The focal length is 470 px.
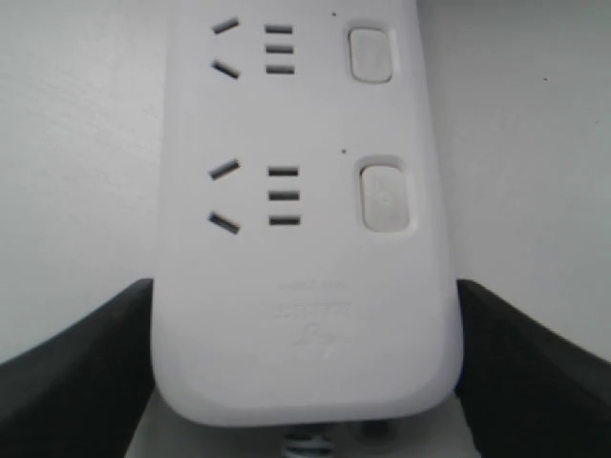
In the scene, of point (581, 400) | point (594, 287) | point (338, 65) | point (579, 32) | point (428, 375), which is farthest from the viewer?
point (579, 32)

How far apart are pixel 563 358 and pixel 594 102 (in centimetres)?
12.3

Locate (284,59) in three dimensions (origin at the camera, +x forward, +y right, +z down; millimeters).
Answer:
(123, -5, -39)

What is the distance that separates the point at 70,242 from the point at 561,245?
0.147 meters

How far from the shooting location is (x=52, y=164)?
139 mm

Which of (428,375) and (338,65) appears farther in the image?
(338,65)

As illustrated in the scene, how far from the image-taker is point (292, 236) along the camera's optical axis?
0.106 metres

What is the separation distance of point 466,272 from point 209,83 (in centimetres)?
9.2

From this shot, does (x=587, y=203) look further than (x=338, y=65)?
Yes

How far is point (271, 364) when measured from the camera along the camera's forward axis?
97 mm

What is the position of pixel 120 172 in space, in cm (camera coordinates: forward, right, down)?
(14.0, -5.4, -1.1)

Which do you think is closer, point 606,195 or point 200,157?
point 200,157

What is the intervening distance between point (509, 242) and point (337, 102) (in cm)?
7.2

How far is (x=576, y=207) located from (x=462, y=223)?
0.039m

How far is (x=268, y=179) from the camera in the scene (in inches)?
4.35

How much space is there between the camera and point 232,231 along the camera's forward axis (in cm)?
10.6

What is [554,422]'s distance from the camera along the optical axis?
3.02 inches

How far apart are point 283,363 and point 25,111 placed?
0.361ft

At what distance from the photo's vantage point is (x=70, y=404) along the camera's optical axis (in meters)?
0.076

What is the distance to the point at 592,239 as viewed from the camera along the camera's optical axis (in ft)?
0.491

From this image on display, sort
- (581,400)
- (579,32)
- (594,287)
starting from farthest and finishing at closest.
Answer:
(579,32)
(594,287)
(581,400)

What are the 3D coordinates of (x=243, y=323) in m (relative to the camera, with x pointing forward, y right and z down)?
(0.099, -0.013, 0.024)

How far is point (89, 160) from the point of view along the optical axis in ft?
0.460
